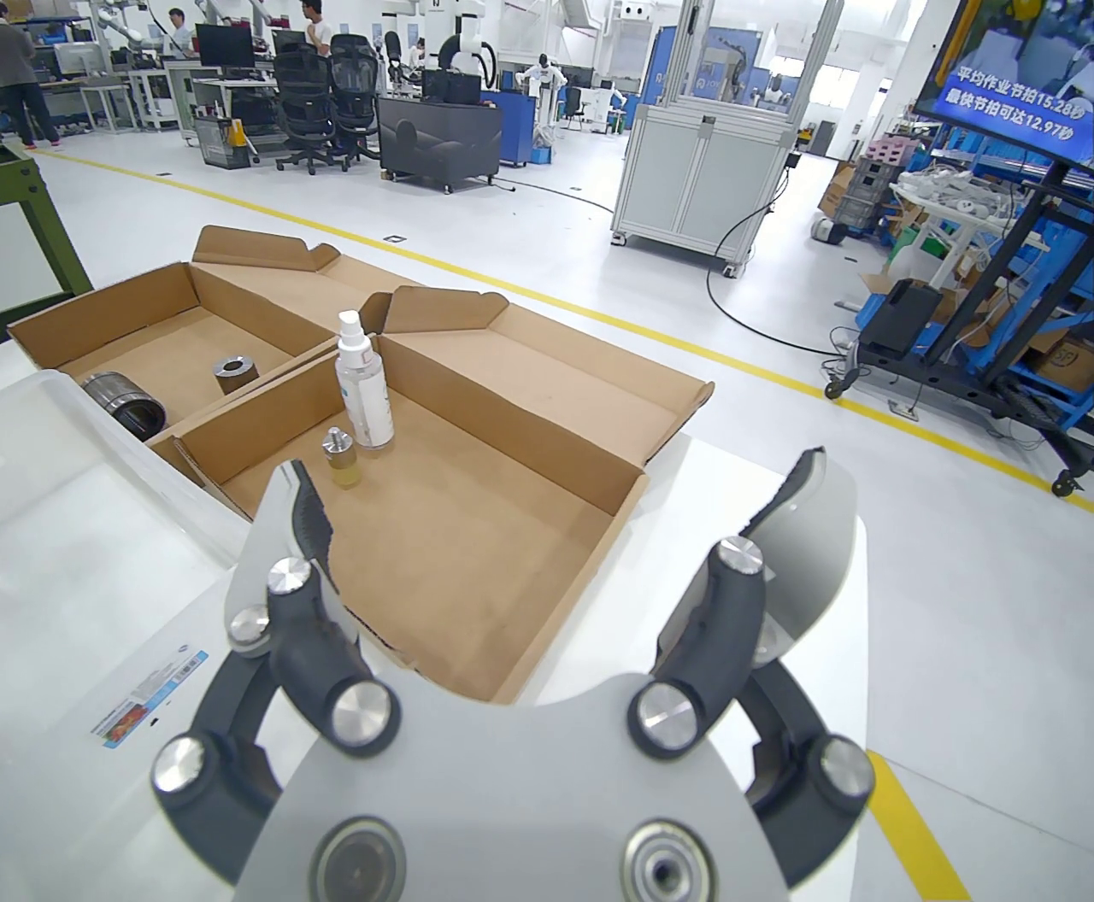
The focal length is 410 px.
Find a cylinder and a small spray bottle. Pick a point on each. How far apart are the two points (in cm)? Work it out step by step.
Cylinder: at (120, 395), depth ≈ 36.0 cm
Small spray bottle: at (359, 367), depth ≈ 34.6 cm
Gap in the image plane ≈ 23.7 cm
Depth gap = 36.0 - 34.6 = 1.4 cm
Distance = √(gap in the image plane² + depth gap²) = √(23.7² + 1.4²) = 23.7 cm
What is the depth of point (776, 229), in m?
3.526
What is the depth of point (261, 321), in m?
0.502
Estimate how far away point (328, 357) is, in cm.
40.5
